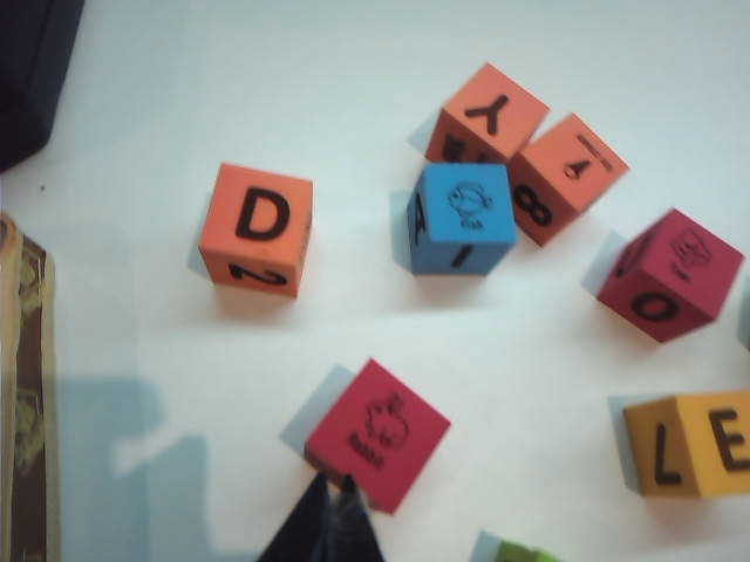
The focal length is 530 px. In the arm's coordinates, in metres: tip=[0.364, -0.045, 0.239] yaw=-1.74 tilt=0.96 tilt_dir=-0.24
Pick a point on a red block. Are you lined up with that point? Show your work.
Red block: at (377, 434)
Where the gripper would land if it went straight down: (323, 525)
Gap right in the picture: about 0.022 m
Gap up in the picture: about 0.037 m
Picture right, in the arm's axes = (cos(yaw), sin(yaw)) = (cos(-1.74), sin(-1.74)) = (-0.168, -0.986)
Picture up, in the arm's axes = (-sin(yaw), cos(yaw)) = (0.986, -0.168)
Move = gap right * picture right + gap up * picture up = 0.022 * (-0.168, -0.986) + 0.037 * (0.986, -0.168) = (0.033, -0.028) m
Goal = tip + move = (0.364, -0.045) + (0.033, -0.028) = (0.397, -0.073) m
Length of the move = sqrt(0.033^2 + (-0.028)^2) = 0.043 m
Lined up (within 0.02 m)? 0.043 >= 0.02, so no
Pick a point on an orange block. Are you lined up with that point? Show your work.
Orange block: at (256, 228)
Where the gripper would land if it went straight down: (323, 525)
Gap right in the picture: about -0.046 m
Gap up in the picture: about 0.137 m
Picture right, in the arm's axes = (cos(yaw), sin(yaw)) = (cos(-1.74), sin(-1.74)) = (-0.168, -0.986)
Picture up, in the arm's axes = (-sin(yaw), cos(yaw)) = (0.986, -0.168)
Move = gap right * picture right + gap up * picture up = -0.046 * (-0.168, -0.986) + 0.137 * (0.986, -0.168) = (0.143, 0.022) m
Goal = tip + move = (0.364, -0.045) + (0.143, 0.022) = (0.507, -0.023) m
Length of the move = sqrt(0.143^2 + 0.022^2) = 0.145 m
Lined up (within 0.02 m)? 0.145 >= 0.02, so no
